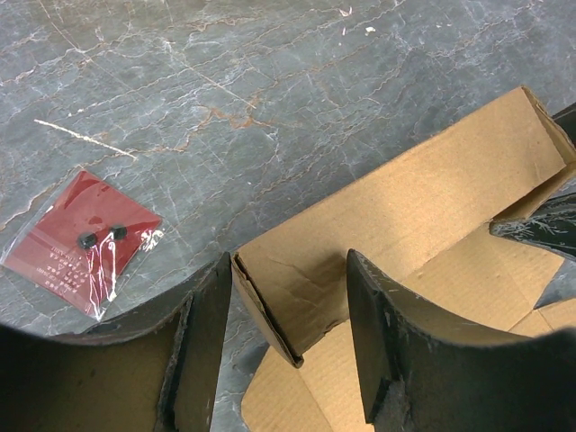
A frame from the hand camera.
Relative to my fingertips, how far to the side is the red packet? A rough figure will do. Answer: 0.13 m to the left.
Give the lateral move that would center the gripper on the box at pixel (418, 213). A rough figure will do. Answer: 0.06 m to the right or so.
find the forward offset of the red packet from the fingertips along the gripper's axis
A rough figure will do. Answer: 0.04 m or so.
